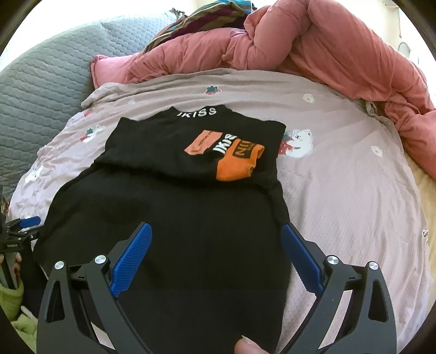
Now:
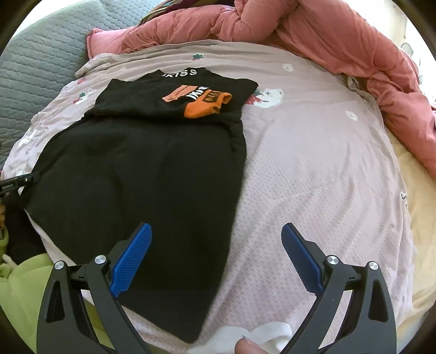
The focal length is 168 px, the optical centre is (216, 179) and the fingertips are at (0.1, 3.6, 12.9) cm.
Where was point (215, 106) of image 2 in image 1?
[251, 166]
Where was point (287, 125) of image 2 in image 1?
[323, 181]
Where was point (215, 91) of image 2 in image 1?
[245, 142]
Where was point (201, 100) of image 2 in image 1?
[231, 155]
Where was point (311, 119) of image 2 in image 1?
[344, 167]
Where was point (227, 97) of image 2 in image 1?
[260, 151]
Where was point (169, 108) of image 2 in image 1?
[196, 166]
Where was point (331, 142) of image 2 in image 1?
[364, 191]
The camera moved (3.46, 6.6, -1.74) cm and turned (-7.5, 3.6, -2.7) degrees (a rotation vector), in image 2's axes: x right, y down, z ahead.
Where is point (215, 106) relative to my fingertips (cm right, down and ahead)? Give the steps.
Same point in image 1: (251, 166)
Lens distortion: too large to triangulate
Estimated depth ≈ 24.2 cm
Right of the camera ≈ -0.1 cm
Down from the camera ≈ -11.2 cm
From the fingertips = (right, down, depth) − fingertips = (-0.1, -11.2, 24.2) − (0.1, 3.6, 12.9) = (-0.2, -14.8, 11.3) cm
Between the fingers? no
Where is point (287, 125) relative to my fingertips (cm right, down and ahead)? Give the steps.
Same point in image 1: (323, 181)
Lens distortion: too large to triangulate
Estimated depth ≈ 23.9 cm
Right of the camera ≈ 11.2 cm
Down from the camera ≈ -8.4 cm
From the fingertips = (right, down, depth) − fingertips = (11.2, -8.4, 23.9) − (0.1, 3.6, 12.9) = (11.1, -12.0, 11.0) cm
Between the fingers? no
